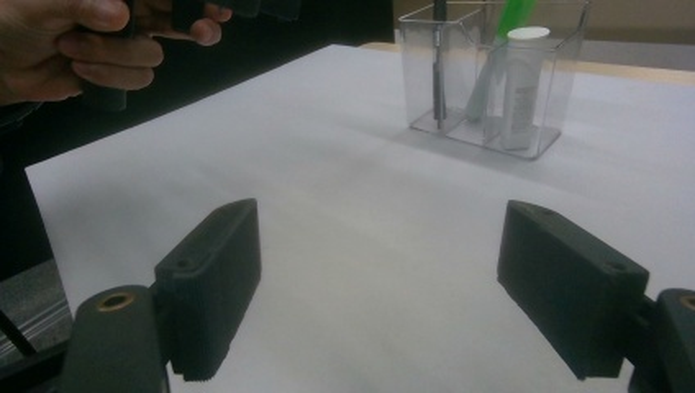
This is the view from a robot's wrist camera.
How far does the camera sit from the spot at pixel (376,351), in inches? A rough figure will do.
I'd say 7 inches.
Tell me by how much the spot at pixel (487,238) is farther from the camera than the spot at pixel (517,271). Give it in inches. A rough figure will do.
Just about 6 inches.
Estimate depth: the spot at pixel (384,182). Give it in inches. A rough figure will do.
About 11 inches.
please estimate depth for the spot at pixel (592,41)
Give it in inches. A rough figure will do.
Around 57 inches.
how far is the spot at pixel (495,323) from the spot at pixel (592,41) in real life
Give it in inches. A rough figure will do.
That's roughly 68 inches.
